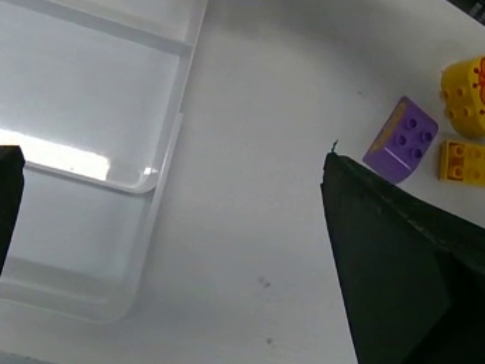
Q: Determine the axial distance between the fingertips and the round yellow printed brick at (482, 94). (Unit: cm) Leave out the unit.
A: 19.0
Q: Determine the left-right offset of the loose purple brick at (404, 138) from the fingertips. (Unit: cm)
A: right 16.3
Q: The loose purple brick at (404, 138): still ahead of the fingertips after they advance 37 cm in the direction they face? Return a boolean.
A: false
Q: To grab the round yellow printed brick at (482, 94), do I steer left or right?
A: right
